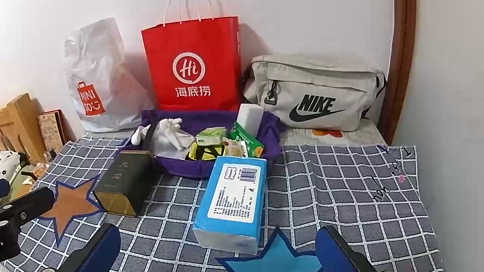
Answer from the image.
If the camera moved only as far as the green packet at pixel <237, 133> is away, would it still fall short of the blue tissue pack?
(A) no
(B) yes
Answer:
A
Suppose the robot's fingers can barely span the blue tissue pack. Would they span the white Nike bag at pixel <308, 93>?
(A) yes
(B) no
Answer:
B
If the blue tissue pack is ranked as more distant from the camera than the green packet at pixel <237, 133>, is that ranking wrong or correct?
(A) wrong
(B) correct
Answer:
A
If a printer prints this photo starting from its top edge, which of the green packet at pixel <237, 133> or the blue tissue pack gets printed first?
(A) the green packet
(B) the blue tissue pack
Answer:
A
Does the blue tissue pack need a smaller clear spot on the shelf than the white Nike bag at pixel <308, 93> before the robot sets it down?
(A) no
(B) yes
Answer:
B
